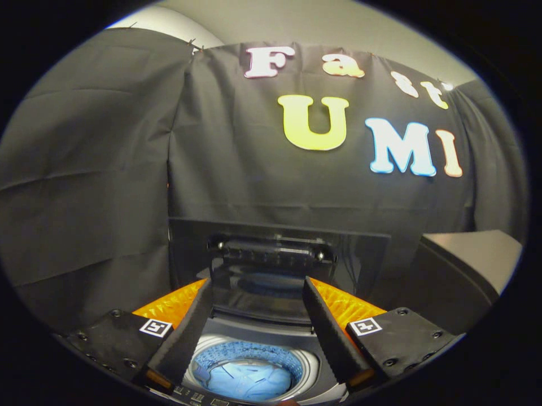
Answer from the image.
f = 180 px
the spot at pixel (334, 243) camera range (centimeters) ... 23.9
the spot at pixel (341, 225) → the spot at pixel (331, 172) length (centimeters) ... 27.1
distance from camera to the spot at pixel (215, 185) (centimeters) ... 74.4
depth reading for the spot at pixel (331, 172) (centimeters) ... 76.5
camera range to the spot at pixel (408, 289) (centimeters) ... 70.6
